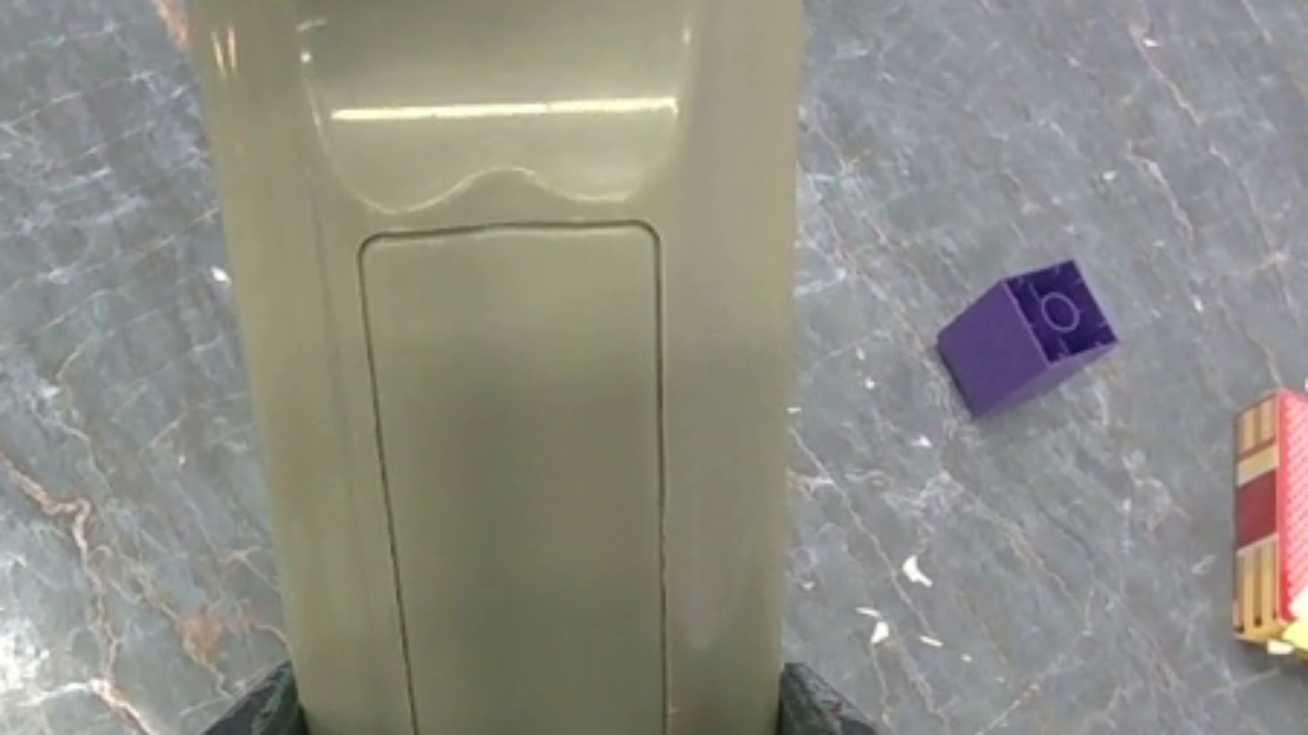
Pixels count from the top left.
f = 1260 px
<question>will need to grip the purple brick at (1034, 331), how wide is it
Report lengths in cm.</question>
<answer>Maybe 4.8cm.</answer>
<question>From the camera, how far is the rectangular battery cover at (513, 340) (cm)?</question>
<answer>10.3cm, roughly.</answer>
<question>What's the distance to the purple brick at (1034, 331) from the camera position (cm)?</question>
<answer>The depth is 39.0cm.</answer>
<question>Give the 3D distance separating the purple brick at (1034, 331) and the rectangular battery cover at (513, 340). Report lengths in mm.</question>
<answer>approx 328mm</answer>
